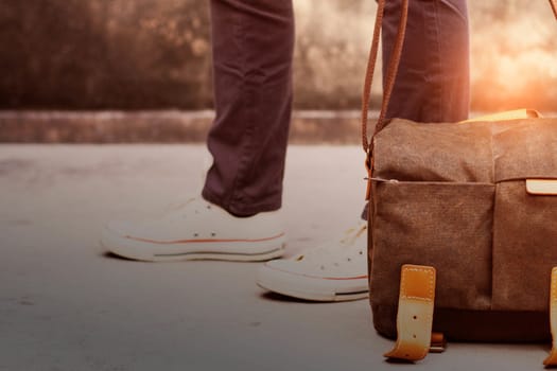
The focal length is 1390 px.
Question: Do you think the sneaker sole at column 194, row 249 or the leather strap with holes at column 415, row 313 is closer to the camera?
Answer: the leather strap with holes

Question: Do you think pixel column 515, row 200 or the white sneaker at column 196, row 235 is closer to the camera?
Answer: pixel column 515, row 200

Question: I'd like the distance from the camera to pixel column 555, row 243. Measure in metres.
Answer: roughly 1.665 m

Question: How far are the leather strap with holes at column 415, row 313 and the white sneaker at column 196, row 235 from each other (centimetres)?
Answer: roughly 57.9 cm

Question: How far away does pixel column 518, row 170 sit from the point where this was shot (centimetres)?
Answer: roughly 166.7 cm

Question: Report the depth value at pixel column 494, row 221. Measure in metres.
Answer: roughly 1.670 m

